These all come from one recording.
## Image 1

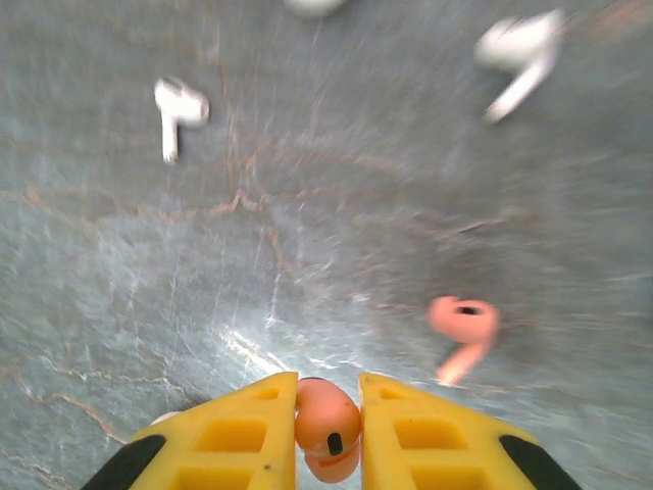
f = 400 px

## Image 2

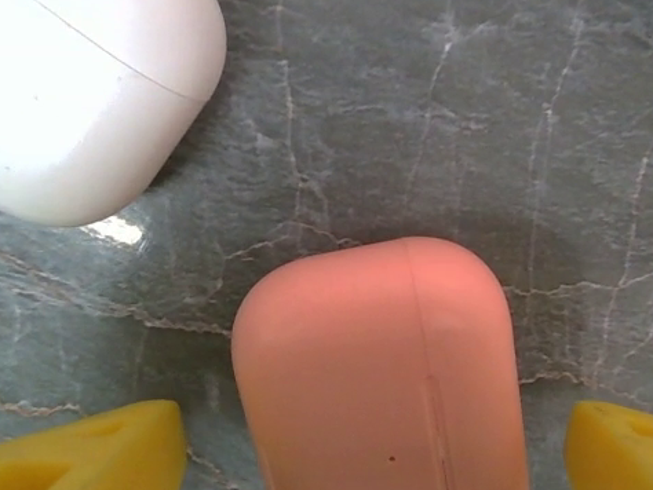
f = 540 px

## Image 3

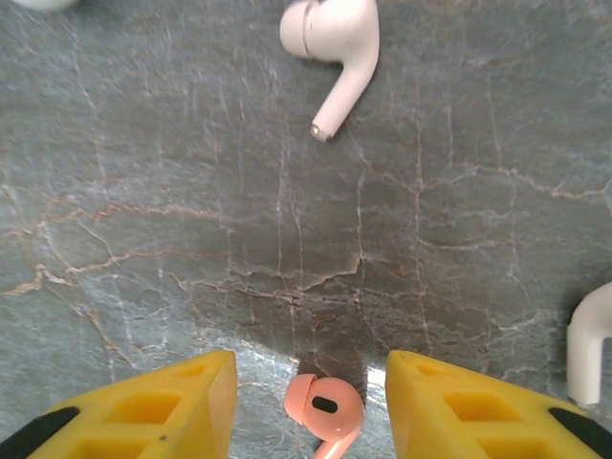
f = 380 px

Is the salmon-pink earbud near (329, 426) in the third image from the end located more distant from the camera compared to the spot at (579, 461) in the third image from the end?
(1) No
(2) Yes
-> (1) No
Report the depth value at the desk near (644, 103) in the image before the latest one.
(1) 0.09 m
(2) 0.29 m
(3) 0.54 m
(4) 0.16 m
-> (1) 0.09 m
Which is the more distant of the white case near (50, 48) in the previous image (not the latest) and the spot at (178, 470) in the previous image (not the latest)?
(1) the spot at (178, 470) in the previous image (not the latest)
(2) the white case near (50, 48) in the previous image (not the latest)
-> (1) the spot at (178, 470) in the previous image (not the latest)
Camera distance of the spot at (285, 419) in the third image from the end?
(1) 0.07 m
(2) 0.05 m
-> (1) 0.07 m
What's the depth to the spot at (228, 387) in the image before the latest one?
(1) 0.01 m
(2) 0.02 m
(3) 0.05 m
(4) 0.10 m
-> (4) 0.10 m
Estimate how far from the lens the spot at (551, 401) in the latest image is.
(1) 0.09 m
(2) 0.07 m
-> (2) 0.07 m
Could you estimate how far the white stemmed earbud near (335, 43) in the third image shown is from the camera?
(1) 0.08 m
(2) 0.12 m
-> (1) 0.08 m
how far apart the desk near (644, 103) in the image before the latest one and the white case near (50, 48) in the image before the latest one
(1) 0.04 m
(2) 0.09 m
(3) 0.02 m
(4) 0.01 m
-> (2) 0.09 m
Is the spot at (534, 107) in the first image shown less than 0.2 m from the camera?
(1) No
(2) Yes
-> (2) Yes
